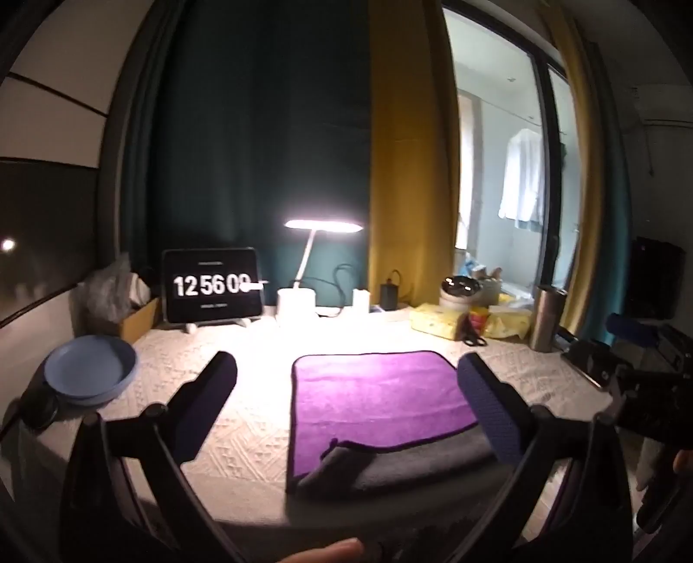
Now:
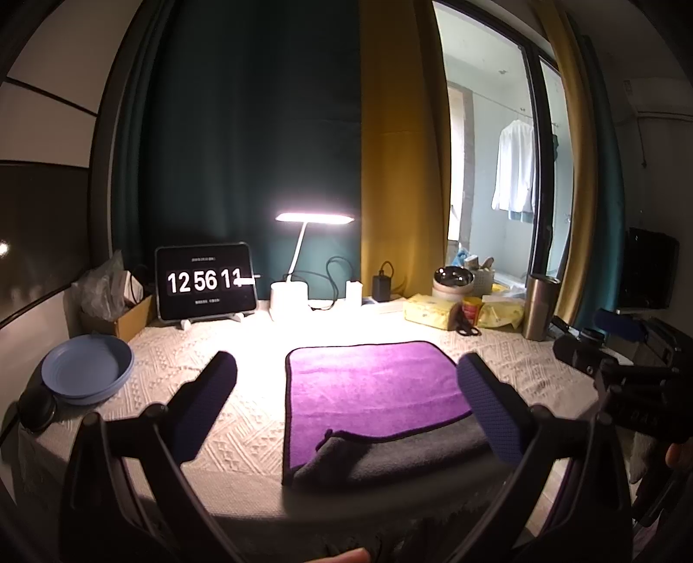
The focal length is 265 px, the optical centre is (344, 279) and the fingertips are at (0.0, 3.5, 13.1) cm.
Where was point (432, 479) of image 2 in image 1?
[436, 489]
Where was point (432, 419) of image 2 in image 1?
[437, 429]
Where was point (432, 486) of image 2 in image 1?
[435, 495]
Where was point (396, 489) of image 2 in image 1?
[400, 498]
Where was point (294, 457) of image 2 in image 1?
[298, 465]
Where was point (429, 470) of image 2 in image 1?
[433, 480]
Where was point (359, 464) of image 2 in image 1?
[363, 474]
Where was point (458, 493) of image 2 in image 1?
[461, 503]
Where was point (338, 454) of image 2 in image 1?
[342, 464]
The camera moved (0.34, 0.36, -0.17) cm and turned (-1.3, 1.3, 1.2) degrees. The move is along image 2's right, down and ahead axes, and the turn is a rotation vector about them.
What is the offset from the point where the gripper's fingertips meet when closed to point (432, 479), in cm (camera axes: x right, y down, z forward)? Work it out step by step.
Match in image 1: (436, 489)
Lens distortion: too large to triangulate
Depth ≈ 21.4 cm
Right of the camera ≈ 9.5 cm
Down from the camera ≈ 21.7 cm
Offset = (right, down, depth) - fingertips = (9.5, 21.7, 21.4) - (0.0, 3.5, 13.1) = (9.5, 18.2, 8.3) cm
Between the fingers? no
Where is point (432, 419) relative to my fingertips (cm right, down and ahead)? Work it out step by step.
Match in image 1: (437, 429)
Lens distortion: too large to triangulate
Depth ≈ 31.1 cm
Right of the camera ≈ 11.9 cm
Down from the camera ≈ 19.1 cm
Offset = (right, down, depth) - fingertips = (11.9, 19.1, 31.1) - (0.0, 3.5, 13.1) = (11.9, 15.6, 18.0) cm
Between the fingers? no
